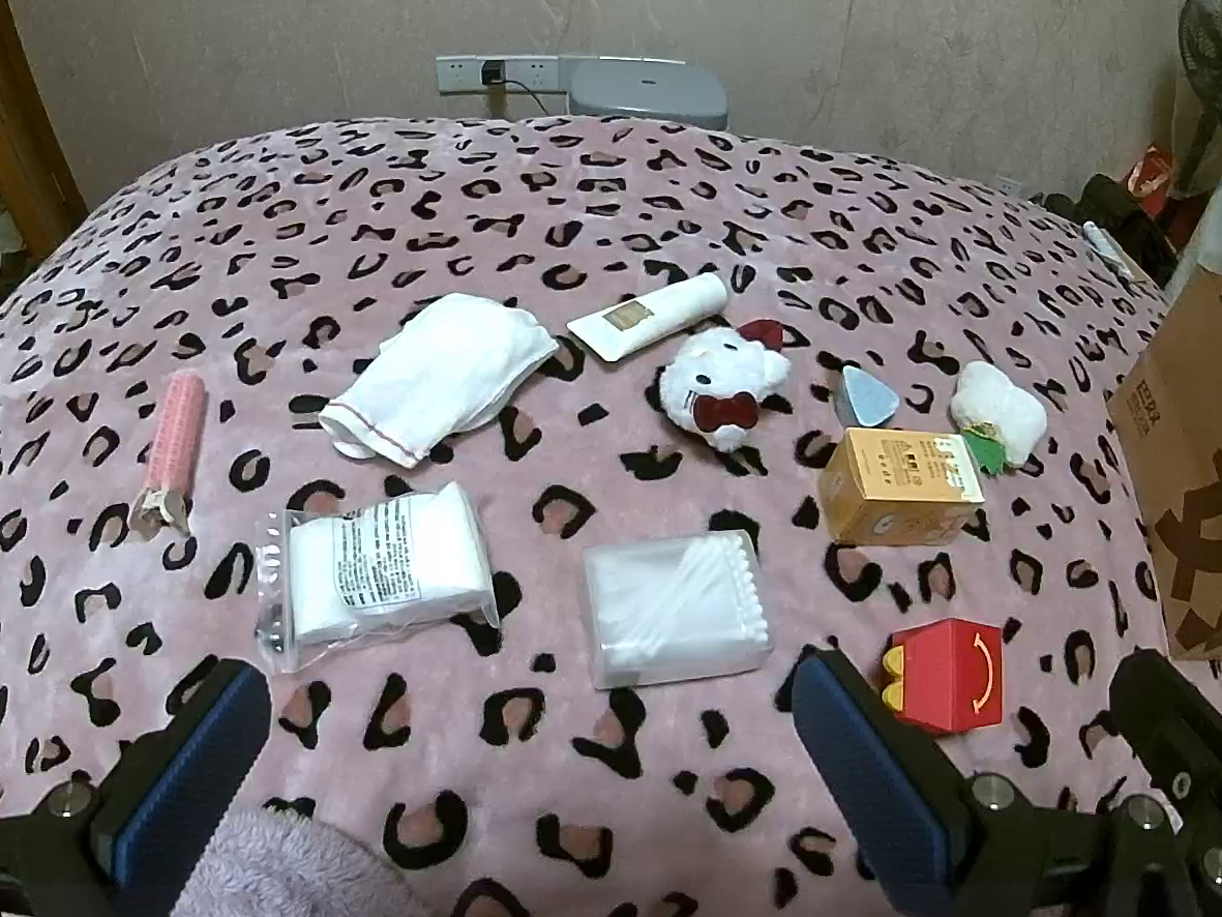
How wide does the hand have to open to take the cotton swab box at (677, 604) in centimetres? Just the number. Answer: 7.5
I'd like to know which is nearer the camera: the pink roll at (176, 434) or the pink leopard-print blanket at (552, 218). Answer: pink roll
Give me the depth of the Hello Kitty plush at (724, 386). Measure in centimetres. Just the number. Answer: 31.9
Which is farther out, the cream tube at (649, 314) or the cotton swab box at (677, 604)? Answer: cream tube
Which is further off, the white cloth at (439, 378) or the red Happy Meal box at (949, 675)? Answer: white cloth
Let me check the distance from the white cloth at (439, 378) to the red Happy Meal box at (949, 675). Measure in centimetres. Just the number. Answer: 29.2
